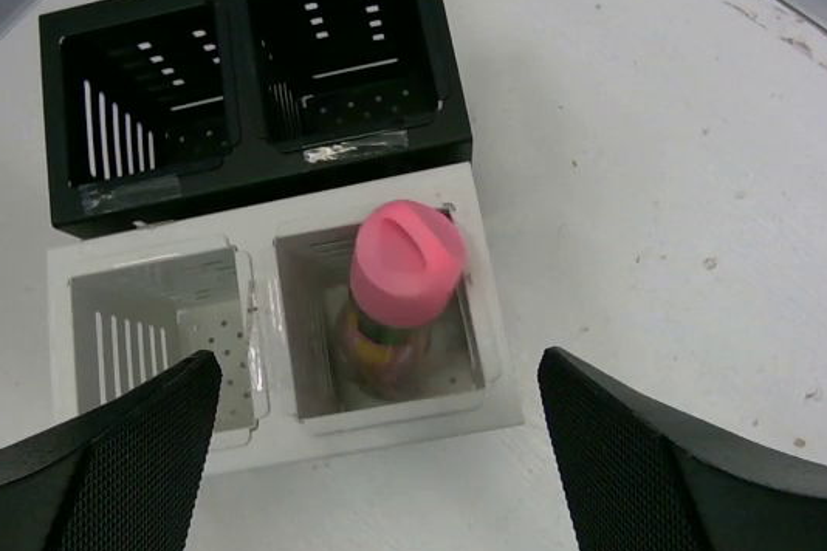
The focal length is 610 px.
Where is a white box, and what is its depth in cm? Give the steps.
Position in the image: (245, 285)
Opposite edges: (53, 379), (494, 293)
Size in pixels = sqrt((494 - 53)**2 + (379 - 293)**2) = 449 px
Actual size ~ 18.3 cm
Distance from the camera = focal length * actual size / size in pixels = 610 * 18.3 / 449 = 24.9 cm
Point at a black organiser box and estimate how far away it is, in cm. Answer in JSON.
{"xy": [349, 37], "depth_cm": 31.9}
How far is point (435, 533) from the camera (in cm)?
34.4
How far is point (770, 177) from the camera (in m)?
0.360
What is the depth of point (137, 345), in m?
0.301
